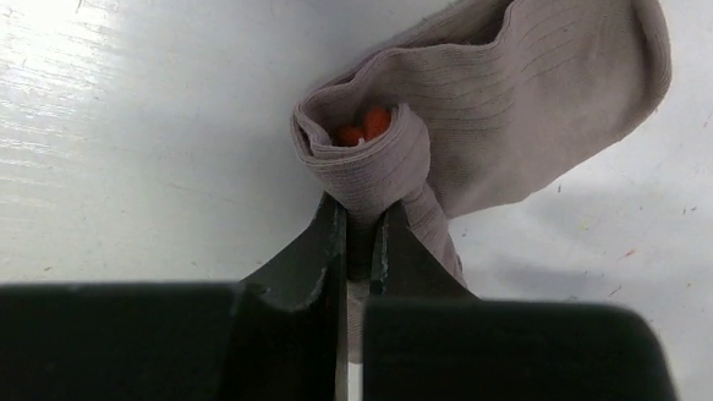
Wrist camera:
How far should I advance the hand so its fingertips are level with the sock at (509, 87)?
Looking down the gripper's axis, the fingertips are behind the sock by 3.3 cm.
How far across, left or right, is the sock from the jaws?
The left/right displacement of the sock relative to the tool tip is 4.5 cm right.
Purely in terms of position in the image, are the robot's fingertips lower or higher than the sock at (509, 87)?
In the image, the robot's fingertips appear lower than the sock at (509, 87).
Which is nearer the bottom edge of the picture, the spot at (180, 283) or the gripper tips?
The spot at (180, 283) is nearer the bottom of the picture than the gripper tips.
